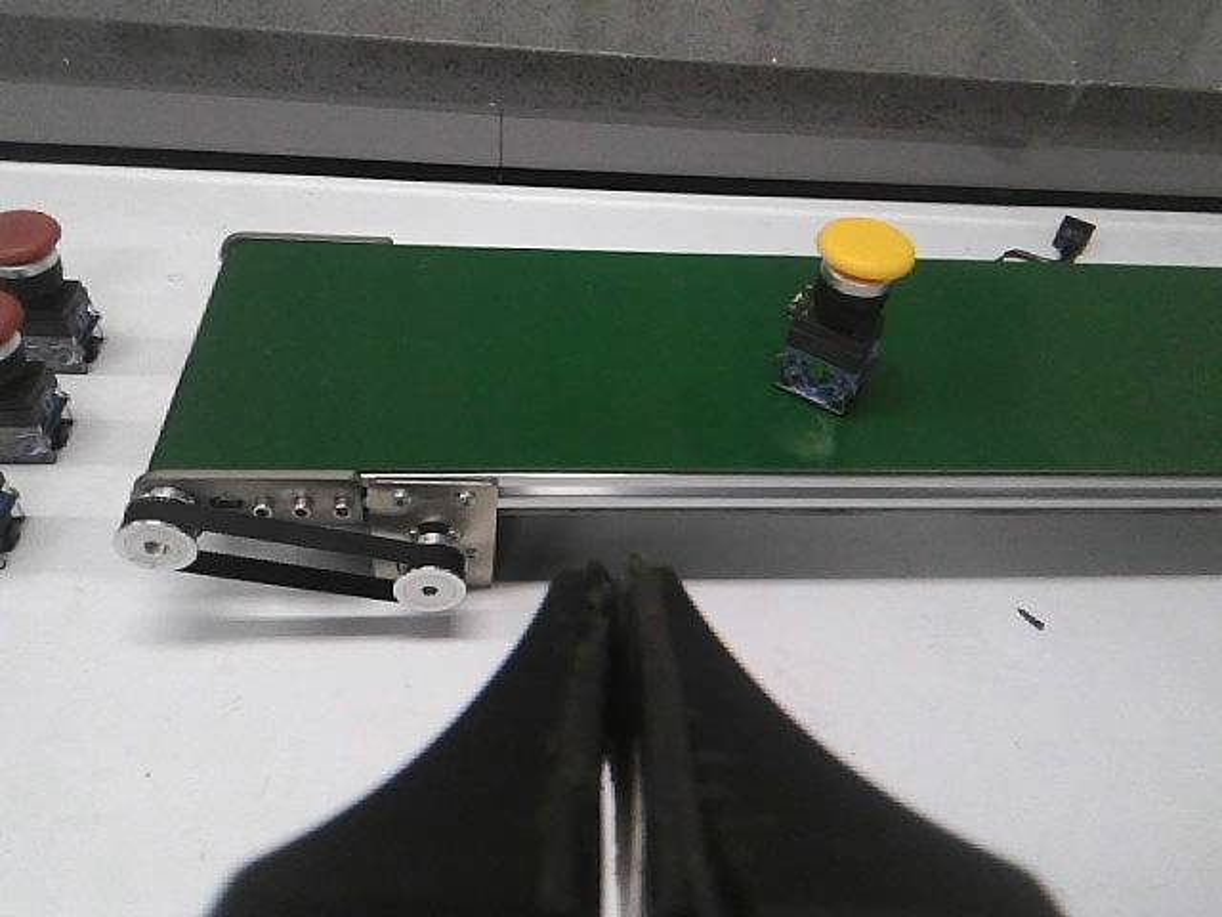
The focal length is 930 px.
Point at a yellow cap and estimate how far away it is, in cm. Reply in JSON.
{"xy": [867, 249], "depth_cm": 36.3}
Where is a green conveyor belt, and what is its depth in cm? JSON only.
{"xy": [363, 358], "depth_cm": 39.8}
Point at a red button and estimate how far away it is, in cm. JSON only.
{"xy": [27, 230], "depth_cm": 42.8}
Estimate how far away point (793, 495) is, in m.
0.382
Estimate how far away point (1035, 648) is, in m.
0.409
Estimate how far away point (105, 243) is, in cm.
54.2
